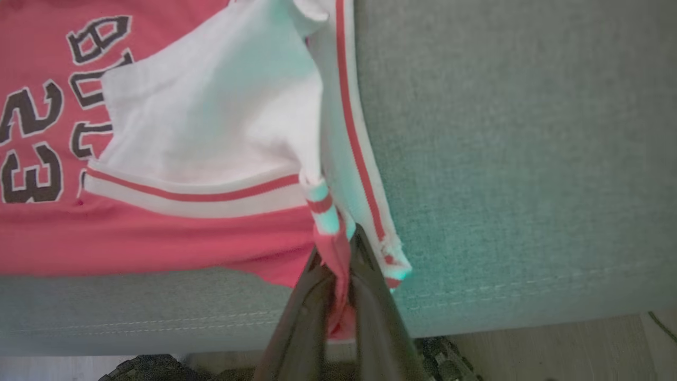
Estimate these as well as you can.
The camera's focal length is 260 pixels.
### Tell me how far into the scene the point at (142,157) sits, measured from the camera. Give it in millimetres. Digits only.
141

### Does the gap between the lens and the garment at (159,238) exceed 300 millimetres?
No

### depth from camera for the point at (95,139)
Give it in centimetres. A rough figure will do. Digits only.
15

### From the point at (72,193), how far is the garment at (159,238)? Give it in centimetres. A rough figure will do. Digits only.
7

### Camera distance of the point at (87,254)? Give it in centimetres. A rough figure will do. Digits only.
15

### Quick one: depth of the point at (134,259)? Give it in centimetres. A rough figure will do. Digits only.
15

